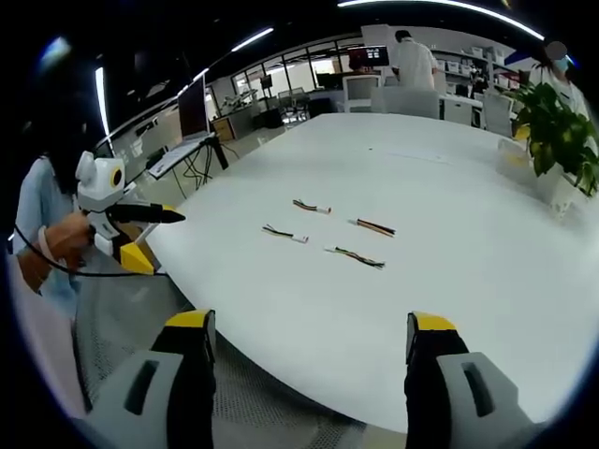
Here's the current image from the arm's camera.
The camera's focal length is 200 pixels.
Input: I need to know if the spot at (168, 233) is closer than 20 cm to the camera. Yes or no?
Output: No
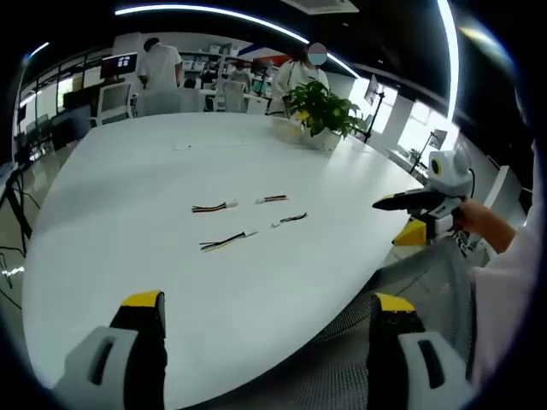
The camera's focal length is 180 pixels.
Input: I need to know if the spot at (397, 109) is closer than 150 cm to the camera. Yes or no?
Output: No
